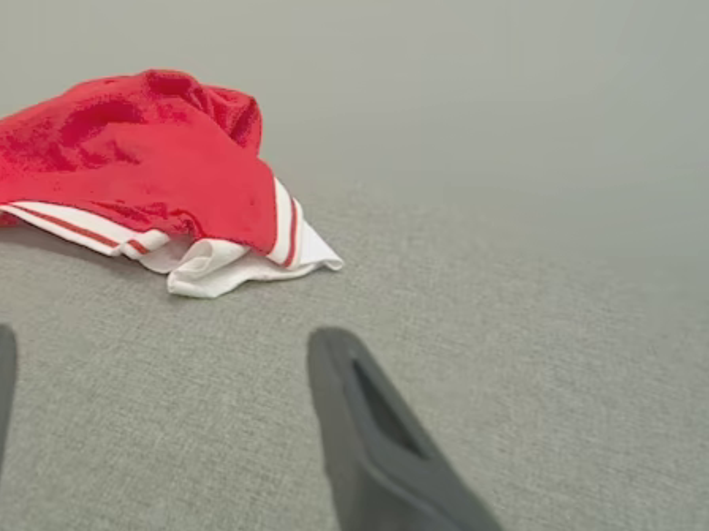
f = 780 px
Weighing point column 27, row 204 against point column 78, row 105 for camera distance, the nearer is point column 27, row 204.
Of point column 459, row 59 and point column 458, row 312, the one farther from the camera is point column 459, row 59.
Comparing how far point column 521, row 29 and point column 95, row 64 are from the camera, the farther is point column 95, row 64.
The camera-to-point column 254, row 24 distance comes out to 32 inches.
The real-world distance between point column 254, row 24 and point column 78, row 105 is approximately 17 inches.
